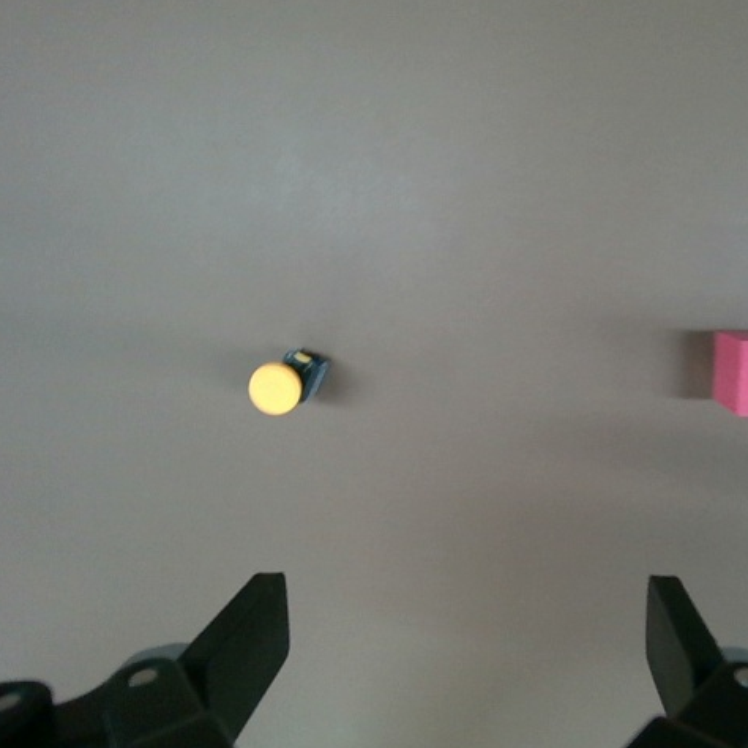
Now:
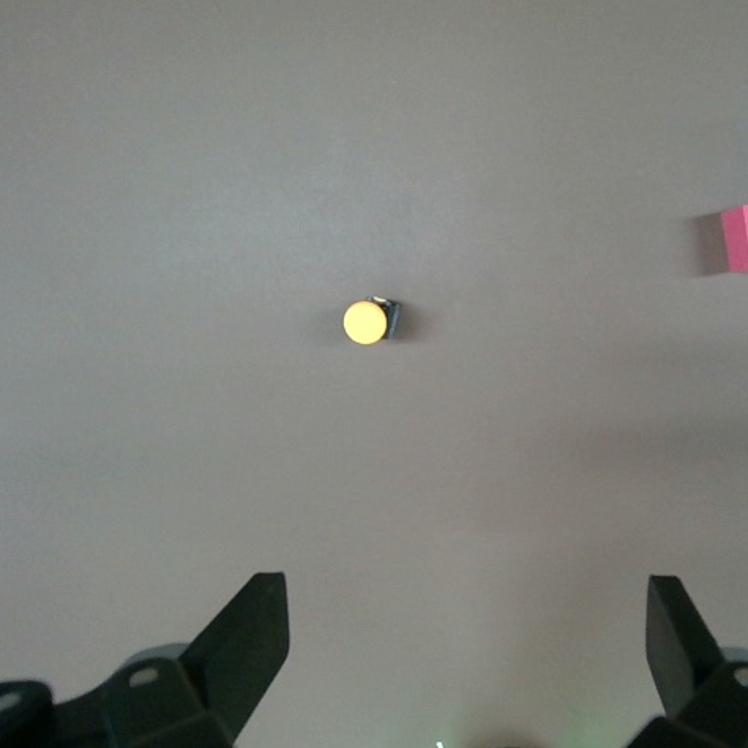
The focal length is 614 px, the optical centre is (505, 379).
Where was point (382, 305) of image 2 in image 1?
[302, 368]
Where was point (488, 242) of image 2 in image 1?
[444, 310]
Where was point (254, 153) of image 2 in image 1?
[185, 149]
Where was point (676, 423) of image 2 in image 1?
[617, 551]
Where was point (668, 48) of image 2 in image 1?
[696, 130]
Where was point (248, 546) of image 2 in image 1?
[108, 592]
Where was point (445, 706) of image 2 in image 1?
out of view
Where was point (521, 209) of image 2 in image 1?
[489, 280]
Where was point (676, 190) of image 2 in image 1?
[671, 295]
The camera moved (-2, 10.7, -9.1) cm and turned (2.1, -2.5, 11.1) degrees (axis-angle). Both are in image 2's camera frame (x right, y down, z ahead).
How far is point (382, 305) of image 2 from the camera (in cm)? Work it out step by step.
In image 1: (302, 368)
Lens distortion: small
Without the rotation = (302, 368) rotated by (-2.1, 2.5, -11.1) degrees = (335, 427)
Shift in y = 427 - 305 = 122 px
Pixels from centre = 427 - 379 = 48 px
Depth = (focal length * move down - pixels from centre * move ahead) / shift = (614 * 10.7 - 48 * (-9.1)) / 122 = (6569.8 - (-436.8)) / 122 = 7006.6 / 122 = 57.4 cm
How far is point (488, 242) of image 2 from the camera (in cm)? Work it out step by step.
In image 1: (444, 310)
Lens distortion: small
Without the rotation = (444, 310) rotated by (-2.1, 2.5, -11.1) degrees = (461, 343)
Shift in y = 343 - 242 = 101 px
Pixels from centre = 343 - 379 = -36 px
Depth = (focal length * move down - pixels from centre * move ahead) / shift = (614 * 10.7 - (-36) * (-9.1)) / 101 = (6569.8 - 327.6) / 101 = 6242.2 / 101 = 61.8 cm
